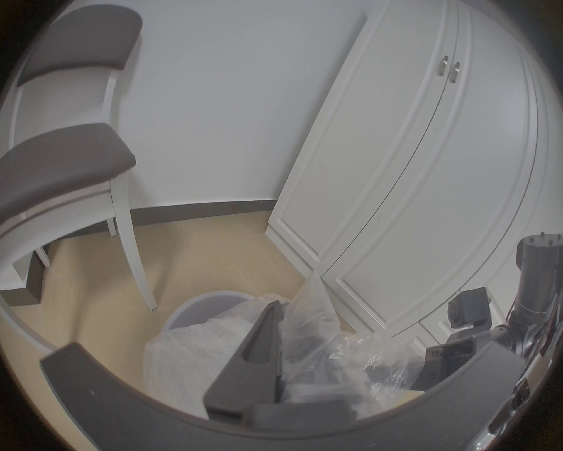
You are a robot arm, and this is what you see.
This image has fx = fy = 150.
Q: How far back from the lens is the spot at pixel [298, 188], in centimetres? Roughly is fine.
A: Somewhere near 66 centimetres.
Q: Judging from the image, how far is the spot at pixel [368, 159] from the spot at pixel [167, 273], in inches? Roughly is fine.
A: Estimated: 32 inches.
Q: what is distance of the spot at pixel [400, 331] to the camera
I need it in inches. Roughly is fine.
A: Its depth is about 17 inches.
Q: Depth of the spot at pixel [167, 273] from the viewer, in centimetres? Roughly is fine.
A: 45 centimetres.
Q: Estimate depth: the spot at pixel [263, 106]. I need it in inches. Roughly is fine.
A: Looks like 22 inches.
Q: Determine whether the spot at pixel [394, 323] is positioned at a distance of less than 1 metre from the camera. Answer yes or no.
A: Yes.
